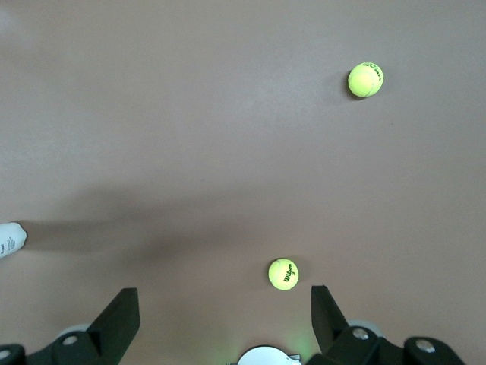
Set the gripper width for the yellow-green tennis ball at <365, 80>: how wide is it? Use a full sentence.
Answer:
Measured across, the yellow-green tennis ball at <365, 80> comes to 6.6 centimetres.
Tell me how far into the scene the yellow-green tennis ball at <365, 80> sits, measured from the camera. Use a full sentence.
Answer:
The z-distance from the camera to the yellow-green tennis ball at <365, 80> is 57.3 centimetres.
